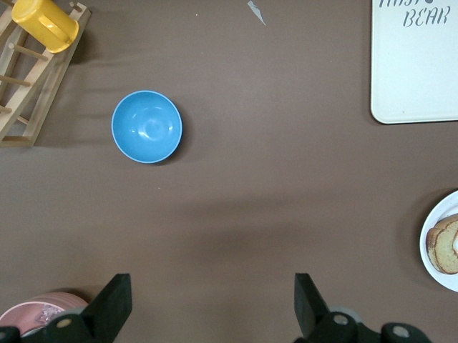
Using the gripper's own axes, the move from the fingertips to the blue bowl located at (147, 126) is 157 millimeters to the left, 123 millimeters up and 402 millimeters forward.
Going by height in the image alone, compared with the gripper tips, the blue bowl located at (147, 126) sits higher.
